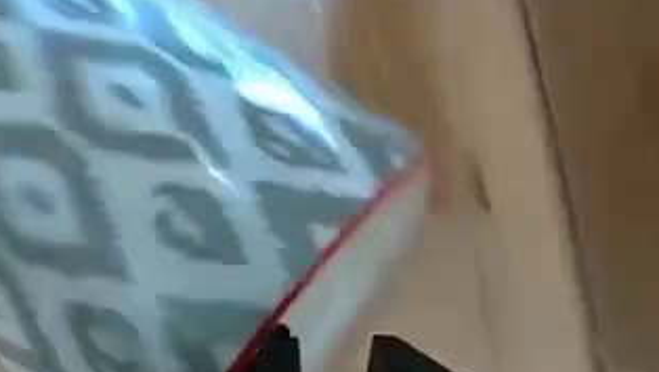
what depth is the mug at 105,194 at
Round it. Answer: about 0.10 meters
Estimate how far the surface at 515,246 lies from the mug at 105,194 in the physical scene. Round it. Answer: about 0.15 meters
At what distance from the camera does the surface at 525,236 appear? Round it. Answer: about 0.22 meters
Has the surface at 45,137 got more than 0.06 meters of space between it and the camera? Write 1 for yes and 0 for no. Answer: 1
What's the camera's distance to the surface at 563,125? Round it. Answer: about 0.23 meters
